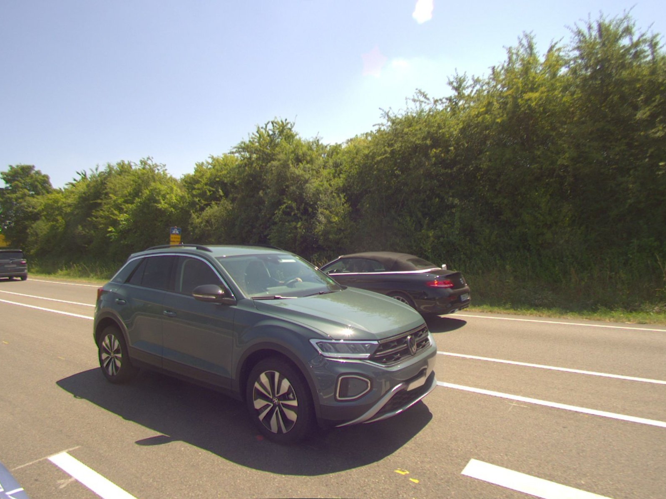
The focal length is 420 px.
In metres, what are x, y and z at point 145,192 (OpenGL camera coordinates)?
(-11.61, 3.41, -24.98)

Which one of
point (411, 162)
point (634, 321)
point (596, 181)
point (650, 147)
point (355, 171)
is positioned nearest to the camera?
point (634, 321)

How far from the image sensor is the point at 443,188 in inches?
610

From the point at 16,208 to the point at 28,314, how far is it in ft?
150

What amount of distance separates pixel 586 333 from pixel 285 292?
5.38 meters

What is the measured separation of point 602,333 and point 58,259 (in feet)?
137

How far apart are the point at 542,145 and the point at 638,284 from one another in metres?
4.30

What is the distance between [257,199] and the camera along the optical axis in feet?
66.8

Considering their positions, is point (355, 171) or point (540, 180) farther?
point (355, 171)

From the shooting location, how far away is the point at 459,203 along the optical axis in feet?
46.5

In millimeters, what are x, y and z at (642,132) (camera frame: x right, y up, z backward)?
(8639, 3198, -12134)

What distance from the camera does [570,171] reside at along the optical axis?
14.3 meters

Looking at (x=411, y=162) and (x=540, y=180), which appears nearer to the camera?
(x=540, y=180)

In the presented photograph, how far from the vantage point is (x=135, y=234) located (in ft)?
87.9

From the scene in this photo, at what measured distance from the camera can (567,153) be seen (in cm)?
1236

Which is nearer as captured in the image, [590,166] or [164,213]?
[590,166]

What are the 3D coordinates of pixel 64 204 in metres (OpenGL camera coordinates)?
(-25.72, 4.17, -38.40)

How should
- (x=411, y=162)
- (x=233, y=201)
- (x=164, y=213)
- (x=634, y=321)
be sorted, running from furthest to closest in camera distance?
(x=164, y=213), (x=233, y=201), (x=411, y=162), (x=634, y=321)

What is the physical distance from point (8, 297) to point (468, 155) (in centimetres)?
1769

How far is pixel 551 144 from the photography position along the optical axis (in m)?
12.3

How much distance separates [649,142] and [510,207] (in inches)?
168

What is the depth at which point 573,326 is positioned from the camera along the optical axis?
25.3ft

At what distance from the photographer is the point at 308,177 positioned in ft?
59.4
